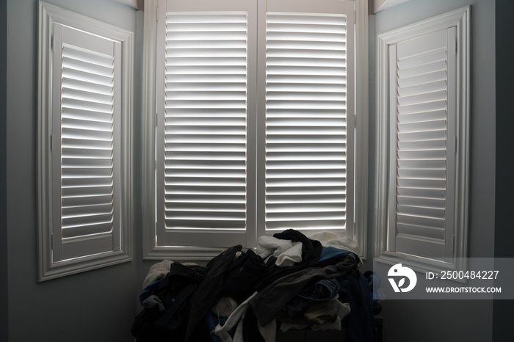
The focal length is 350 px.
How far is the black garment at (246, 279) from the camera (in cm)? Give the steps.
Edge pixels: (251, 249), (224, 297)
Real span ≈ 26.4 cm
Span in pixels = √((251 - 224)² + (297 - 249)²) = 55 px
Depth = focal length × real span / span in pixels = 350 × 26.4 / 55 = 168.0 cm
